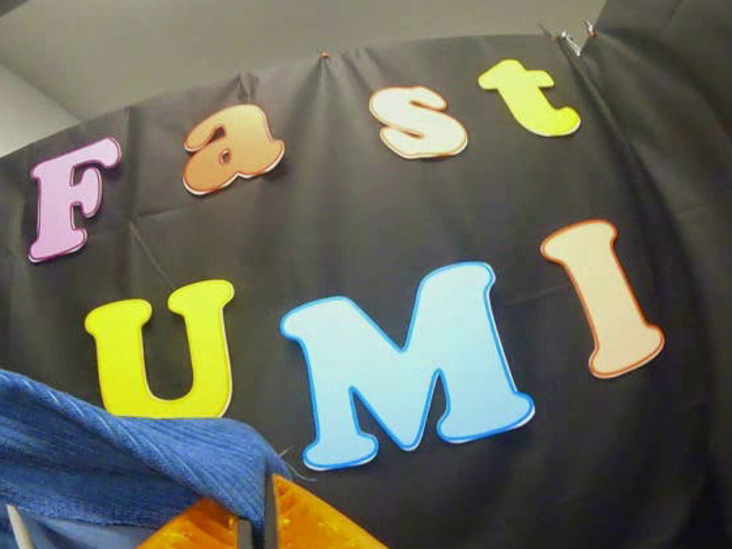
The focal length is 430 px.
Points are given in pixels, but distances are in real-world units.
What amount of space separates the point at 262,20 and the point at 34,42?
1.386m

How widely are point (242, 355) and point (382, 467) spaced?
1.052 feet

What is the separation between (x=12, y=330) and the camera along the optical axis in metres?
0.683

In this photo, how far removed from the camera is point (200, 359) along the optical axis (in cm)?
68.4

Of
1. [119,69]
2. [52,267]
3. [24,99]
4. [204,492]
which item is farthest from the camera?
[119,69]

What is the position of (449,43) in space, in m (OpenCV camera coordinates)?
(0.261, -0.669, 0.928)

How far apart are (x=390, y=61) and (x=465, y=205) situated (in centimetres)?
47.6

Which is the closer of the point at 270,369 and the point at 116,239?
the point at 270,369

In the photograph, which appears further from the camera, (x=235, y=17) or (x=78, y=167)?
(x=235, y=17)

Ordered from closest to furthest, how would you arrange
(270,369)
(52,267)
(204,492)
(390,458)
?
(204,492), (390,458), (270,369), (52,267)

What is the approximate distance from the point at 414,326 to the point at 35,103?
265.5 centimetres

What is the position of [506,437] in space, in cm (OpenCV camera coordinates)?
(23.3, 27.5, 58.0)

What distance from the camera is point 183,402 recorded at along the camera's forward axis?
25.74 inches

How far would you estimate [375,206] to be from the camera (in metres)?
0.751

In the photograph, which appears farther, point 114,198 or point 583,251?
point 114,198

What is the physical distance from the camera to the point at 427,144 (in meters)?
0.798

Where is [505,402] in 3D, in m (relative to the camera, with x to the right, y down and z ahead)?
(0.227, 0.216, 0.600)

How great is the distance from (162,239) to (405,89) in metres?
0.652

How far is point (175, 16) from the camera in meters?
1.774

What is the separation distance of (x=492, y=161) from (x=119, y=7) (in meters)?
2.200

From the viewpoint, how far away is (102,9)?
1.502 meters

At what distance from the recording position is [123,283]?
749 mm

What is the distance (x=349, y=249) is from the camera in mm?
724
